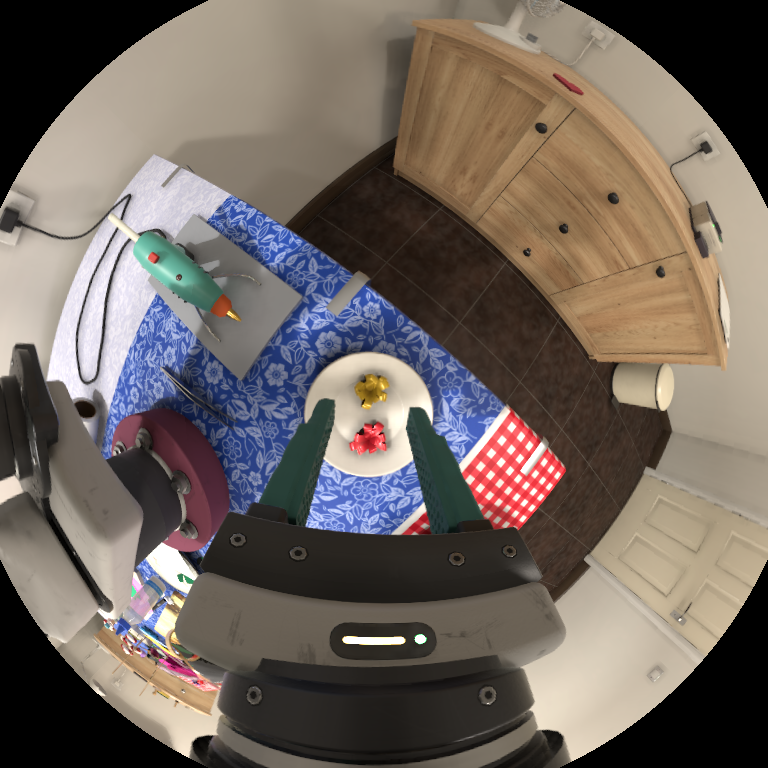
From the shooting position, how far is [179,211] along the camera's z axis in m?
0.199

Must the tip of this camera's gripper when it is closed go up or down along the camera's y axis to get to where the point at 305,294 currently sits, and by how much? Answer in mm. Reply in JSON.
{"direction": "up", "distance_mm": 104}

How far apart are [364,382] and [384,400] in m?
0.024

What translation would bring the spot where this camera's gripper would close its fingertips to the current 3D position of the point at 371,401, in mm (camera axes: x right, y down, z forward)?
(-2, -5, 48)

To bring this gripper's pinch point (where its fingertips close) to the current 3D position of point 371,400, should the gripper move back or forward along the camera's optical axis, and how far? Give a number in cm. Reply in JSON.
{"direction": "forward", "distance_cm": 4.8}

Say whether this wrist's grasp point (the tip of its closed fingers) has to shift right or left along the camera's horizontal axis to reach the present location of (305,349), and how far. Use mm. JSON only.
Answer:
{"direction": "left", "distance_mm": 64}

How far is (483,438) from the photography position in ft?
0.798

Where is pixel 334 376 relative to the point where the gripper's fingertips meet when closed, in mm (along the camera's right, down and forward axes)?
(-33, -26, 44)

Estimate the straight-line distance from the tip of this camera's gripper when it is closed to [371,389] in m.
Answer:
0.052

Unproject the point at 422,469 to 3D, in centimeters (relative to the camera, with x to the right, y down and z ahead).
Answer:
(1.8, 4.0, 11.2)

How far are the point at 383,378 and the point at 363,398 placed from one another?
24mm

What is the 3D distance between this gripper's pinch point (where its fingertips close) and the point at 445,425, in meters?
0.102

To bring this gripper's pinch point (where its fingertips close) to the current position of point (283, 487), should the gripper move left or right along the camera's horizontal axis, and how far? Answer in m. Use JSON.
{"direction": "left", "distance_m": 0.027}

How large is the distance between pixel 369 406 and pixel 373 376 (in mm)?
26

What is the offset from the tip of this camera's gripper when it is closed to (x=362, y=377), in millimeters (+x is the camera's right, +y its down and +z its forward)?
(-10, -26, 55)

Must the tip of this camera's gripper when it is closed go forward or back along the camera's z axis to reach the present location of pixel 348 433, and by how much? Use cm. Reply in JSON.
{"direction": "forward", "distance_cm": 5.9}

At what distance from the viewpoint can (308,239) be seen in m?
0.928

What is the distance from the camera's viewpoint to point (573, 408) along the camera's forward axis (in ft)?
3.516

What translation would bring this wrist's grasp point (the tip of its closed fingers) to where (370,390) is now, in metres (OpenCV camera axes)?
(-0.003, -0.015, 0.050)

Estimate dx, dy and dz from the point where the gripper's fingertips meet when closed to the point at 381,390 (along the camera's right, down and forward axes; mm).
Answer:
(6, -15, 48)
